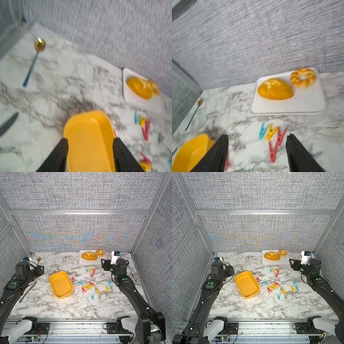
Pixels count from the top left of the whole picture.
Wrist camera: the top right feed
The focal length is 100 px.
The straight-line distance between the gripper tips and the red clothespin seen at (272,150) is 28.5 cm.
